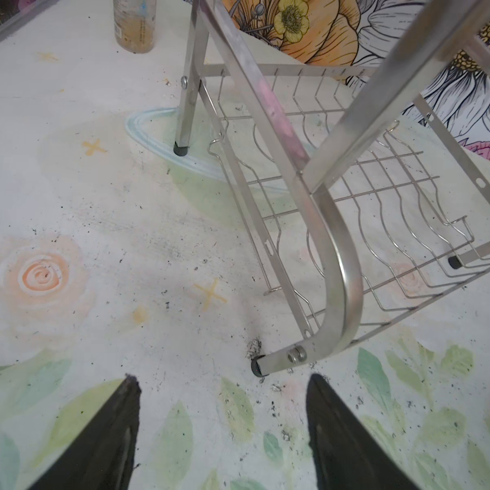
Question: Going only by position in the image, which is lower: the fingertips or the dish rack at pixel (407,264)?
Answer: the fingertips

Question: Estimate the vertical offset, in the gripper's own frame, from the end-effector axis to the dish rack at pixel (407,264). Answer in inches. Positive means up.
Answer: -3.6

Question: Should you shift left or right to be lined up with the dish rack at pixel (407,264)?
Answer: right

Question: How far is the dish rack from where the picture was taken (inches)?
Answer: 13.2

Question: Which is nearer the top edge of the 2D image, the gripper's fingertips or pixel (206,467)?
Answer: the gripper's fingertips

